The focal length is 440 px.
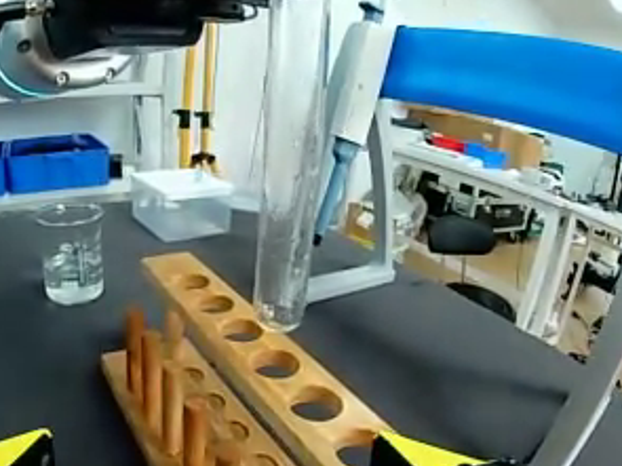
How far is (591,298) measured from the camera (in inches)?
109.60

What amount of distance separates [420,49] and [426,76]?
0.090ft

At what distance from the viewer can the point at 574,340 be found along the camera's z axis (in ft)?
6.981

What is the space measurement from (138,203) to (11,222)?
0.664 ft

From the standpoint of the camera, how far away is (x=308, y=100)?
0.147 m

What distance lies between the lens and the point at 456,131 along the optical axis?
3198 mm

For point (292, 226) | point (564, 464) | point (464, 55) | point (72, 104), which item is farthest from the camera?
point (72, 104)

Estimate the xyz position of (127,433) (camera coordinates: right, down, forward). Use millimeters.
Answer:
(-108, 121, 233)

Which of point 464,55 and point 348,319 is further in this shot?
point 348,319

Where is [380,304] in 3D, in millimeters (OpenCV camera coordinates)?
(73, 72, 452)

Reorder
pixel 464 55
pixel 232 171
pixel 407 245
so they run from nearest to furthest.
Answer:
pixel 464 55 → pixel 407 245 → pixel 232 171

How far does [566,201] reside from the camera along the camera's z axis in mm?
1579

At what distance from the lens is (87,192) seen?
1600mm

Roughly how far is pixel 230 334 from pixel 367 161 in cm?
322.2

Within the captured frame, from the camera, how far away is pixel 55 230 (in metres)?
0.338

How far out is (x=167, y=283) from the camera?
9.78 inches

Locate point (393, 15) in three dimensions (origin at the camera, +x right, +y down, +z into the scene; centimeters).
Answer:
(7.5, -17.9, 33.6)

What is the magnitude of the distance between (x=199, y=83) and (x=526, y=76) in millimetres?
2235

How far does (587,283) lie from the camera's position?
2.829 meters

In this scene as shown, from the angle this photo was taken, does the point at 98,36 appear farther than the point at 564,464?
No

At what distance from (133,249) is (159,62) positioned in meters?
1.729

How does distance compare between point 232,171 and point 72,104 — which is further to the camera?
point 232,171

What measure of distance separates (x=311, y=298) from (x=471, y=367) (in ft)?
0.552
